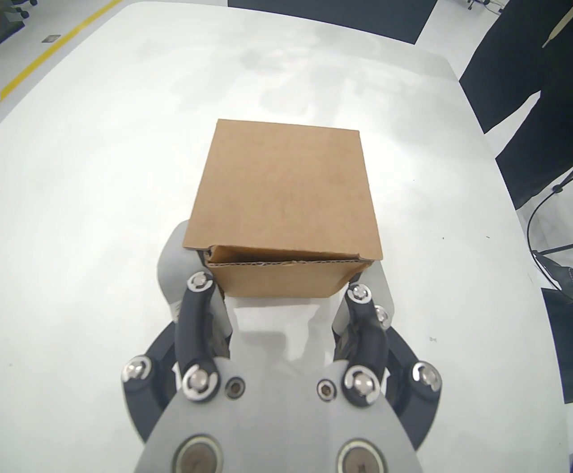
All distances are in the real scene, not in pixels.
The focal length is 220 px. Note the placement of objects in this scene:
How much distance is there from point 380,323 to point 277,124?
0.114 m

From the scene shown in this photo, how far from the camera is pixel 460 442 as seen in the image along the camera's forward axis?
0.417ft

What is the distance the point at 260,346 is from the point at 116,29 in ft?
1.585

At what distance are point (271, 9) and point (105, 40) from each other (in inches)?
28.95

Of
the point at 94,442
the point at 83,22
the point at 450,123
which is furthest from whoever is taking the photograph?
the point at 83,22

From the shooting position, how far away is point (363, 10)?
0.682m

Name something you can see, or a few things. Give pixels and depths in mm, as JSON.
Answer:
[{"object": "carton", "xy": [282, 197], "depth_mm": 100}]

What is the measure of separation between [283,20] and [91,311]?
0.492m

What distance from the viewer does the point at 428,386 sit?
0.065 m

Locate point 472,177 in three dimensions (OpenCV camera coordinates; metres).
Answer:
(0.224, -0.071, 0.234)

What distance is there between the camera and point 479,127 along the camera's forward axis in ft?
0.907

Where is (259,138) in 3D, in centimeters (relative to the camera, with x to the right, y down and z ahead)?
(-1.1, -5.5, 11.7)

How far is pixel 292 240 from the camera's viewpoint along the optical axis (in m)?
0.090

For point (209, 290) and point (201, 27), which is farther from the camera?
point (201, 27)

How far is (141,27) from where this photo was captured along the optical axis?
0.978ft

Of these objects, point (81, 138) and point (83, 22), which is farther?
point (83, 22)

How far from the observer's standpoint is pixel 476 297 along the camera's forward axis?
0.173 metres

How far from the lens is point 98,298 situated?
0.495ft
